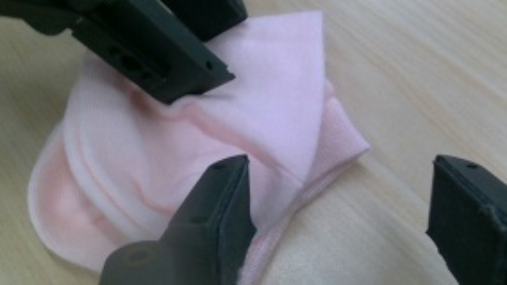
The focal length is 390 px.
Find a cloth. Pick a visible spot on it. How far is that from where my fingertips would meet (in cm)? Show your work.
Where the fingertips would meet: pixel (337, 184), depth: about 11.2 cm
Cloth: pixel (132, 148), depth: about 10.3 cm
Forward = object depth - fingertip depth = 10.3 - 11.2 = -0.9 cm
Right of the fingertips: about -5.5 cm
Down from the fingertips: about -1.0 cm
Distance = sqrt(forward^2 + right^2 + down^2) = sqrt((-0.9)^2 + (-5.5)^2 + (-1.0)^2) = 5.7 cm
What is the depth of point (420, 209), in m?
0.129
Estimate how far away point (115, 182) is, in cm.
9.8
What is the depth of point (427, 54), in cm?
16.5
